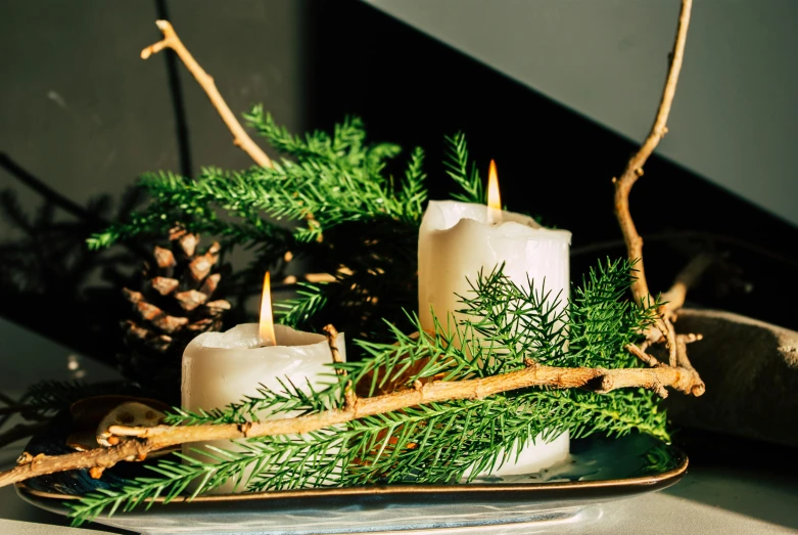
the plate rim at 397,487 camera distance: 0.440 m.
the short white candle at 487,250 camera distance: 0.495 m.
the fir sprig at 433,425 camera distance: 0.454 m.
the pine cone at 171,311 camera distance: 0.634 m.
the curved stick at 208,90 camera distance: 0.623 m.
pixel 203,119 camera distance: 0.746 m.
farther item, pixel 28,416 vs pixel 441,73: Pixel 441,73.
dist the curved stick at 208,90 to the fir sprig at 433,425: 0.263 m.
